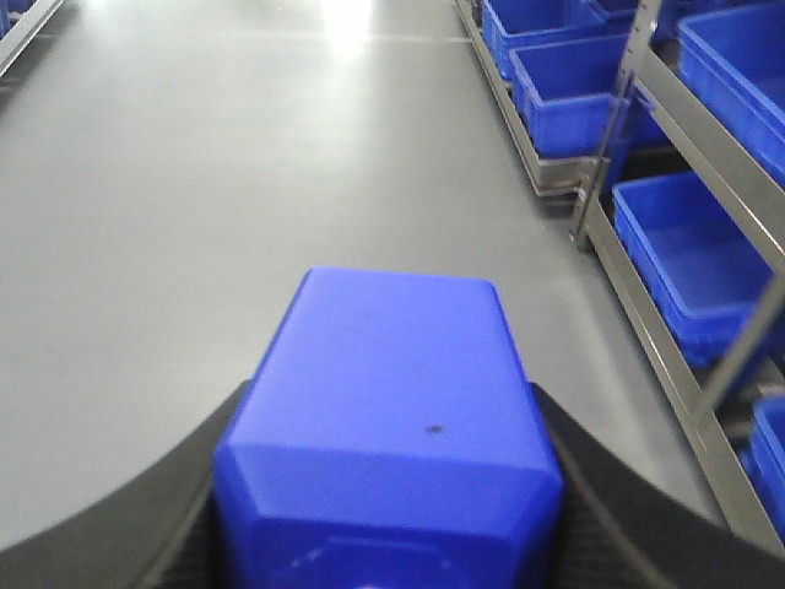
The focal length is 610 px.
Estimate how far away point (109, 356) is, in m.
1.391
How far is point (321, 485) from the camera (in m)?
0.079
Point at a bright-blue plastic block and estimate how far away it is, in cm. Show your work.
Location: (385, 459)
Edge pixels: (229, 428), (542, 428)
Size in pixels = 542 - 229 = 313 px
Real size ≈ 4.6 cm
Distance = focal length * real size / size in pixels = 610 * 4.6 / 313 = 9.0 cm
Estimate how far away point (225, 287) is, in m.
1.566
